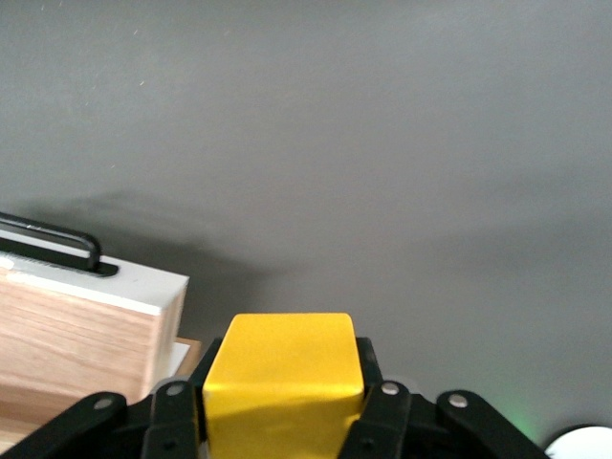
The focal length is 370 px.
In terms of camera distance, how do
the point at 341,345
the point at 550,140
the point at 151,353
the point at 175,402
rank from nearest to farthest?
the point at 175,402 → the point at 341,345 → the point at 151,353 → the point at 550,140

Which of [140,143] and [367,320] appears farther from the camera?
[367,320]

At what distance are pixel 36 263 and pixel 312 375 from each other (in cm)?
34.9

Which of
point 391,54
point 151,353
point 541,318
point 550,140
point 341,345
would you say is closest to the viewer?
point 341,345

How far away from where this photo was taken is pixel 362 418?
0.09 metres

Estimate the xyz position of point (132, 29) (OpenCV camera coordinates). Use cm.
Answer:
(-20.6, -23.7, 43.0)

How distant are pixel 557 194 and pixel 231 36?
0.46 metres

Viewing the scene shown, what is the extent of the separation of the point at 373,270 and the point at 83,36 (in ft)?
1.52

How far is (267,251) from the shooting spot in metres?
0.51

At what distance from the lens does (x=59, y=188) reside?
48.5cm

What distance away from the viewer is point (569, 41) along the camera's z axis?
434mm

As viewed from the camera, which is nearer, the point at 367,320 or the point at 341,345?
the point at 341,345

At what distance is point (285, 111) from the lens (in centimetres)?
45.8

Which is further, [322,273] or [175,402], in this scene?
[322,273]

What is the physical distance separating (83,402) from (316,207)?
404 mm

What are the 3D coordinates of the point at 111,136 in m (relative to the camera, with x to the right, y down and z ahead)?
(-0.250, -0.120, 0.466)

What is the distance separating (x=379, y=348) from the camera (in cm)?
56.1

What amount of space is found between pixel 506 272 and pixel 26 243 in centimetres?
59.0

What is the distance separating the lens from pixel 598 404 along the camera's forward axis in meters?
0.59

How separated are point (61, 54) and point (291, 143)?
29.2 centimetres

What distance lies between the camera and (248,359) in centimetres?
12.6

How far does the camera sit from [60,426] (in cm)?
9.7

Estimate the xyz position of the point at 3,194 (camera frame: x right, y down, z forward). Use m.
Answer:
(-0.406, -0.048, 0.488)
